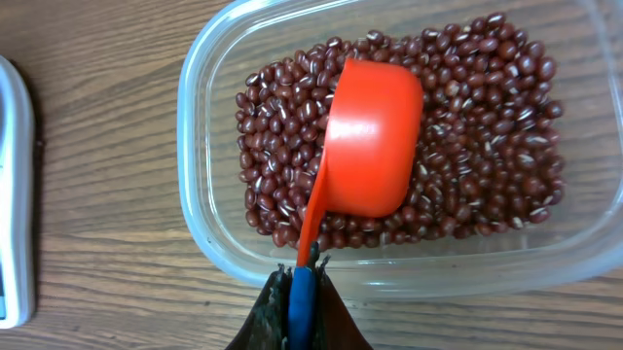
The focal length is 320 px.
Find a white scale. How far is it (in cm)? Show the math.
Pixel: (16, 107)
Edges: (17, 71), (17, 325)
Apparent span = 325 - 71 = 254 px
True span: about 19.0 cm
Depth = focal length * true span / apparent span = 320 * 19.0 / 254 = 23.9 cm
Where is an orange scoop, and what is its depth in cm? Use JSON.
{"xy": [371, 137], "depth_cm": 10.7}
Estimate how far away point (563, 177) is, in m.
0.152
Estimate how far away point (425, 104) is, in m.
0.137
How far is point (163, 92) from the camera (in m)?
0.224
